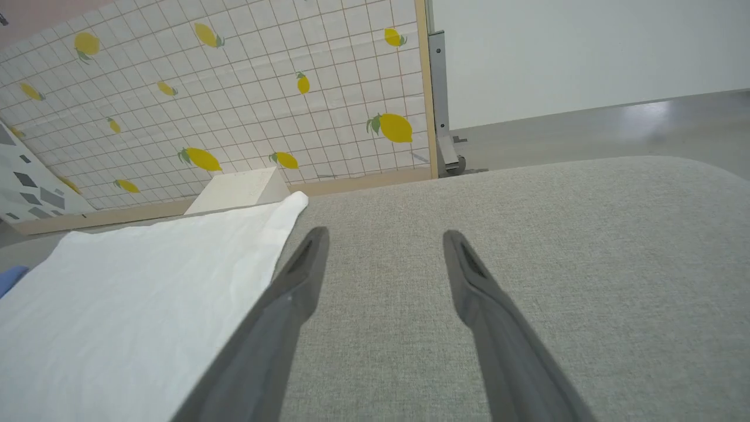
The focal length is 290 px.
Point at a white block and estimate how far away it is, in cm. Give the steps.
Pixel: (240, 187)
Edge pixels: (198, 195), (285, 182)
Size in pixels = sqrt((285 - 198)^2 + (195 - 182)^2) = 88 px
Real size: about 25.0 cm
Depth = focal length * real size / size in pixels = 290 * 25.0 / 88 = 82.4 cm
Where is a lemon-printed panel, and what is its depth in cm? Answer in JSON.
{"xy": [234, 88], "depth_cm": 72.2}
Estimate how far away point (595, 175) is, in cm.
27.8
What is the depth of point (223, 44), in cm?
65.5
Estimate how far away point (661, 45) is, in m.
0.739
